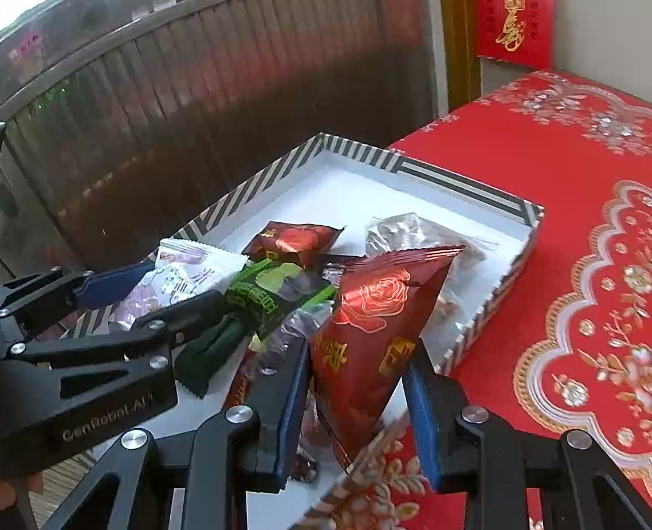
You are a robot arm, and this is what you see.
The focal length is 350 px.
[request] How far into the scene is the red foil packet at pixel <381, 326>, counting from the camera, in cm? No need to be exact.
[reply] I'd estimate 9 cm.
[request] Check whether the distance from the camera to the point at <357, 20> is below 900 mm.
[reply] Yes.
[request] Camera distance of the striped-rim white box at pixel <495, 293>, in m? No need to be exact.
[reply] Its depth is about 0.18 m.
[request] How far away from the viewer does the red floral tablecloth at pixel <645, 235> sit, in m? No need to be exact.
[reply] About 0.21 m from the camera.
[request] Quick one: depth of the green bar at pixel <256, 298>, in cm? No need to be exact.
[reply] Maybe 20 cm.
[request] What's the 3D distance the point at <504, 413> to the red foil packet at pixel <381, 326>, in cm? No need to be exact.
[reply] approx 12 cm
